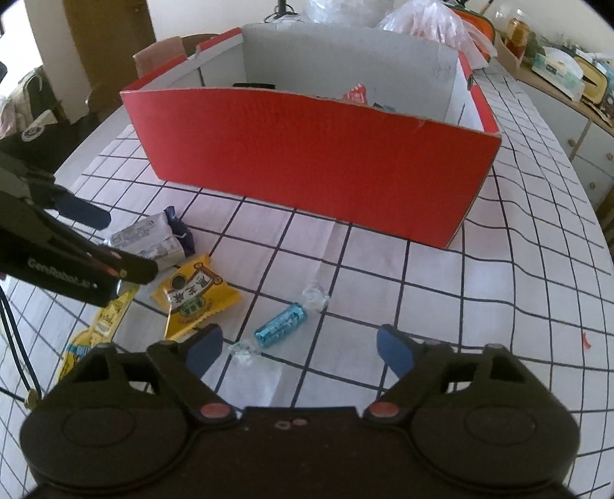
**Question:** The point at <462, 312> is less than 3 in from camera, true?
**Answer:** no

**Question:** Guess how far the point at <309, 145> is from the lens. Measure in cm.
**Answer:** It's about 16.1 cm away.

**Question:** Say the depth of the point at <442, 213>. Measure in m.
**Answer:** 0.171 m or so.

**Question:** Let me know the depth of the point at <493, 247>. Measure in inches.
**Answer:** 7.9 in or so.

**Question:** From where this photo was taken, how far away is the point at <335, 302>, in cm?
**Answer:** 18.4 cm.

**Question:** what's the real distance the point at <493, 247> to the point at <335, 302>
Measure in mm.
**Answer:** It comes to 144 mm.

